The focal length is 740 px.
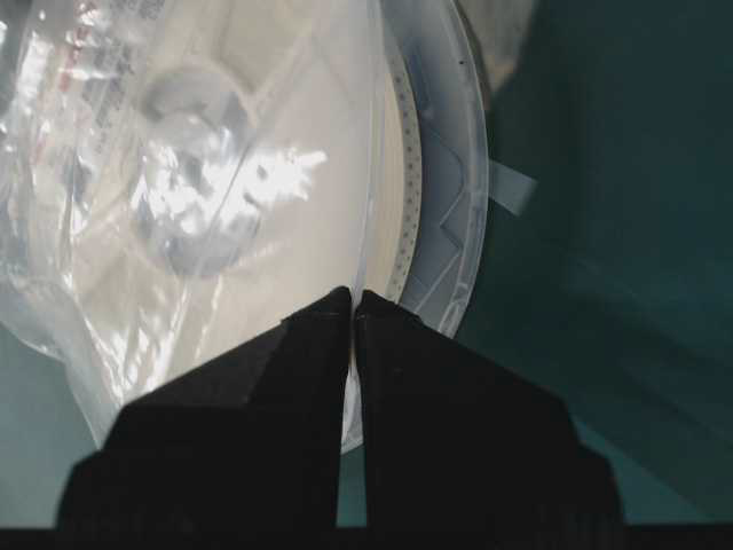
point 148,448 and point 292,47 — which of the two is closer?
point 148,448

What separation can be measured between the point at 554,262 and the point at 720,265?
0.033m

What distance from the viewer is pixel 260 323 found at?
204 millimetres

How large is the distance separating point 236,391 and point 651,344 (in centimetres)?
9.5

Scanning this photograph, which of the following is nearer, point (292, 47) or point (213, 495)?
point (213, 495)

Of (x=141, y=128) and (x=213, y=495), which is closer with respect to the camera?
(x=213, y=495)

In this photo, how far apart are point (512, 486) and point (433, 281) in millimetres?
103

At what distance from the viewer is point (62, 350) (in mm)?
267

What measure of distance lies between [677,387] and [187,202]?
5.35 inches

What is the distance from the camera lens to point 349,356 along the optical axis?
0.459 feet

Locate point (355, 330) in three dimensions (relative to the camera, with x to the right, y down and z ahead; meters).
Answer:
(-0.001, 0.008, 0.139)

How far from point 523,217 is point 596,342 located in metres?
0.031

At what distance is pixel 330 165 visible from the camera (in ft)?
0.592

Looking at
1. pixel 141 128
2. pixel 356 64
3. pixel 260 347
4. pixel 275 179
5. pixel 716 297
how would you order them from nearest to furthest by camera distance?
pixel 260 347 < pixel 716 297 < pixel 356 64 < pixel 275 179 < pixel 141 128

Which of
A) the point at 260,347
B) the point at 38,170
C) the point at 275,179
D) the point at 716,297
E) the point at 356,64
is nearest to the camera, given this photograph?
the point at 260,347

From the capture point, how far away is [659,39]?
0.142 metres

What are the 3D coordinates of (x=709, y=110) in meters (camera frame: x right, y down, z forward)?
(0.065, -0.033, 0.139)

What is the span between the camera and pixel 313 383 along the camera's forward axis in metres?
0.102

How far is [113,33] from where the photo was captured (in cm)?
22.1

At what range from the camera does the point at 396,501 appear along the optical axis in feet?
0.248

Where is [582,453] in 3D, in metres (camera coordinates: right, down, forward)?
(0.023, 0.017, 0.077)

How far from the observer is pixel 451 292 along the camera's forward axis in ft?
0.576

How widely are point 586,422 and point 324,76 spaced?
3.93 inches
